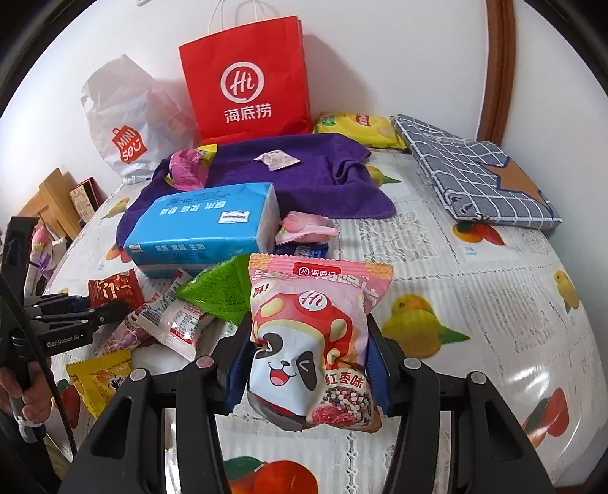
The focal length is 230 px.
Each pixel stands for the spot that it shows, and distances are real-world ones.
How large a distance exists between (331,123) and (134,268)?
0.42 m

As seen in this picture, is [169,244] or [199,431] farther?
[169,244]

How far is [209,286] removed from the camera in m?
0.15

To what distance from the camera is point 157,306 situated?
169mm

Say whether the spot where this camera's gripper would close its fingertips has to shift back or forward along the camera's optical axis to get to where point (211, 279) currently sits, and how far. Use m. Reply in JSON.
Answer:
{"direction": "forward", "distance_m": 0.022}

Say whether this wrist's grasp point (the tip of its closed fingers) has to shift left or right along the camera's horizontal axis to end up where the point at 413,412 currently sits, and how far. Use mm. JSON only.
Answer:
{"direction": "right", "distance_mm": 28}

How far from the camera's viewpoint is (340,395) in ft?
0.24

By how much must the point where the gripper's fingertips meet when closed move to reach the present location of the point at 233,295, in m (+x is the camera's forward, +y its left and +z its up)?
(0.023, 0.053, 0.011)

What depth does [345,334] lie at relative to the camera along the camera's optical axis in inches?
3.44

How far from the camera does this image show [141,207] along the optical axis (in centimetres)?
28.1

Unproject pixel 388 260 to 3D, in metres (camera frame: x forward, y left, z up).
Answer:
(0.219, -0.077, -0.002)

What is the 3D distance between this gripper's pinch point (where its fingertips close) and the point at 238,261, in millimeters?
60

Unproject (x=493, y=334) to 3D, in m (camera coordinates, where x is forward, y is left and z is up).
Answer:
(0.150, -0.162, -0.067)

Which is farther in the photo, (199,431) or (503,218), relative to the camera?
(503,218)

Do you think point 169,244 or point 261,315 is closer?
point 261,315

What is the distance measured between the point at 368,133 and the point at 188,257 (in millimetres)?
386

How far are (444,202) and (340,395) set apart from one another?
287 mm

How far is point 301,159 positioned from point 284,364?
36.1cm

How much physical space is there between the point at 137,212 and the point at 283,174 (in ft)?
0.75

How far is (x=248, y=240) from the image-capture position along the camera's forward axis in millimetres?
176

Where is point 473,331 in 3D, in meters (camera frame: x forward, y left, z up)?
(0.156, -0.139, -0.062)

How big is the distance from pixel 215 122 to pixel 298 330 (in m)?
0.46

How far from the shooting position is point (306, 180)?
1.061 feet

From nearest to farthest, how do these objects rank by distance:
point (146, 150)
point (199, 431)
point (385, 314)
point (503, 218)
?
point (199, 431)
point (385, 314)
point (503, 218)
point (146, 150)

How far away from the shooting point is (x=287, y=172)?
34.6 centimetres

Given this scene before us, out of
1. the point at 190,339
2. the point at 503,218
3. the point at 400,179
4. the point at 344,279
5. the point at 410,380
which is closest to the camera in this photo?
the point at 410,380

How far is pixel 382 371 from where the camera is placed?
72mm
